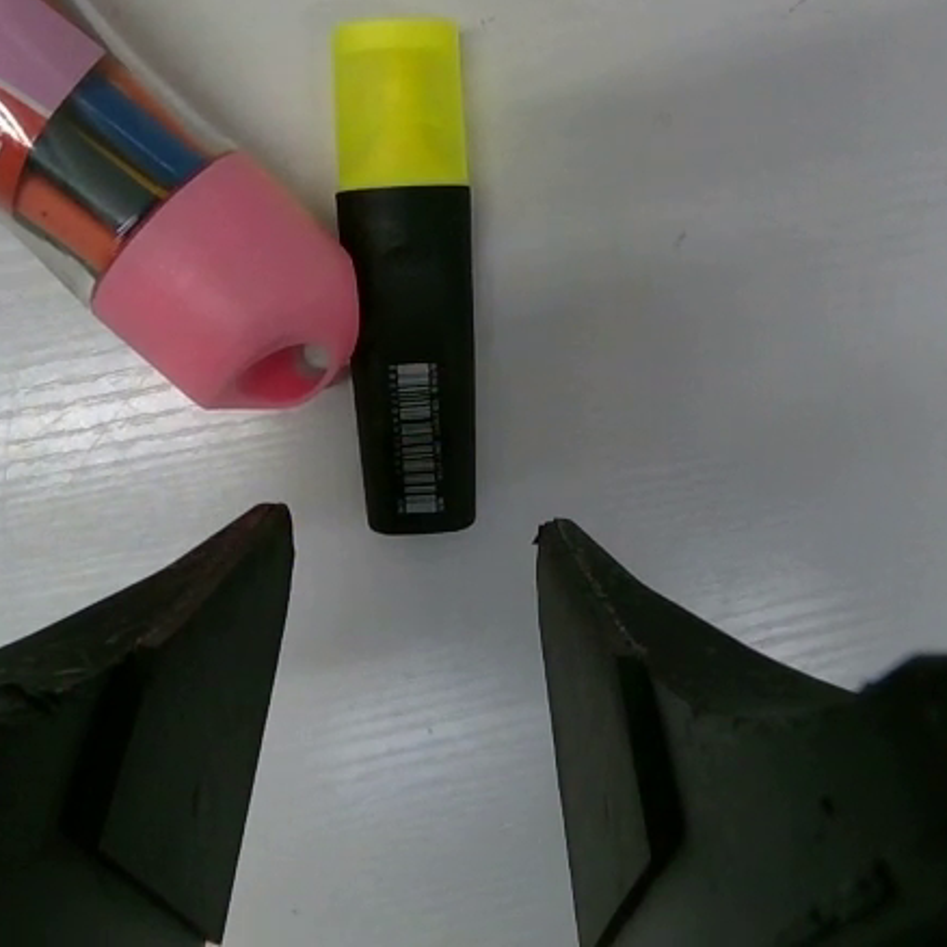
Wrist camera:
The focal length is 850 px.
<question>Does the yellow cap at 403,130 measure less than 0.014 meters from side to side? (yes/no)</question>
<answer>No.</answer>
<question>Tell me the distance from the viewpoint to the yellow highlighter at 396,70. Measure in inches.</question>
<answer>6.5 inches from the camera.</answer>
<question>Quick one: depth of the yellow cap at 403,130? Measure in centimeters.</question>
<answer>Approximately 16.7 centimeters.</answer>
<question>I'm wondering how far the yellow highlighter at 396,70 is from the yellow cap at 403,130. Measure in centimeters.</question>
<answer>I'd say 1.2 centimeters.</answer>
